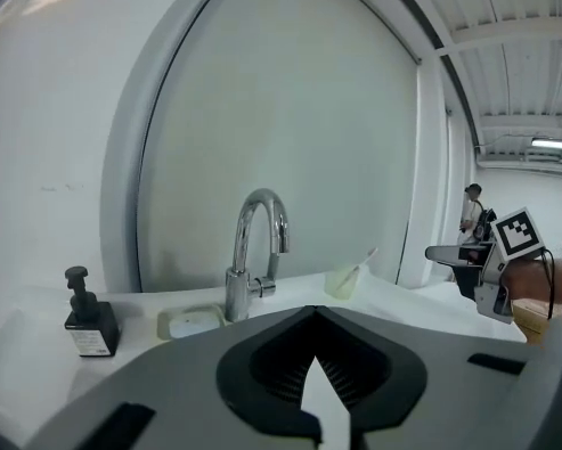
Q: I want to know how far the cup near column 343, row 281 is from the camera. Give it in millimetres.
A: About 470 mm.
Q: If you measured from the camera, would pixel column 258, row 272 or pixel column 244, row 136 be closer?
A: Pixel column 244, row 136.
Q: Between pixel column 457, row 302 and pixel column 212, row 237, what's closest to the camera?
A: Pixel column 212, row 237.
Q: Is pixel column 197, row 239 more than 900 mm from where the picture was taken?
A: Nope.
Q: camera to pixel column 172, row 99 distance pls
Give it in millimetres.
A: About 367 mm.
